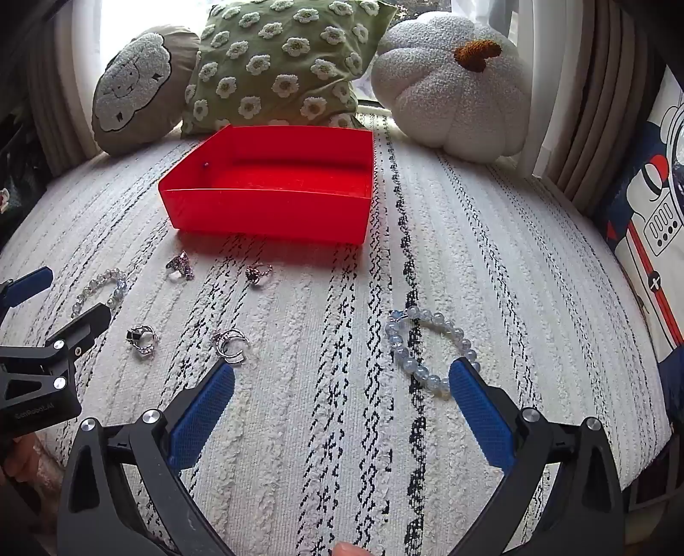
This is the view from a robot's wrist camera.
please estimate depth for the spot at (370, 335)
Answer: about 179 mm
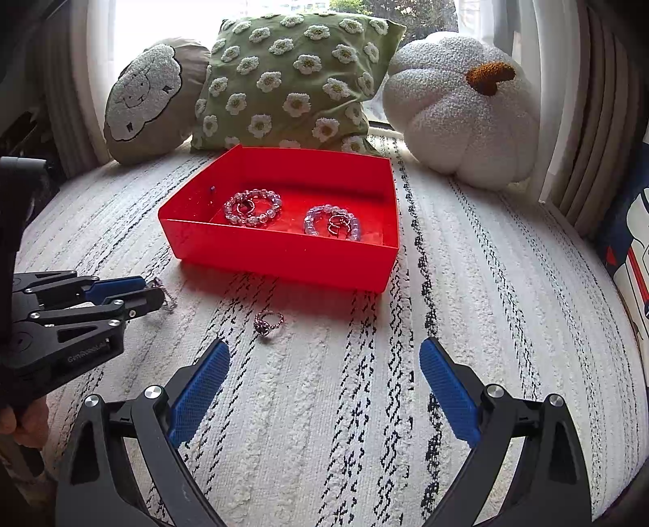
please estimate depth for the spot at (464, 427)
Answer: about 62 mm
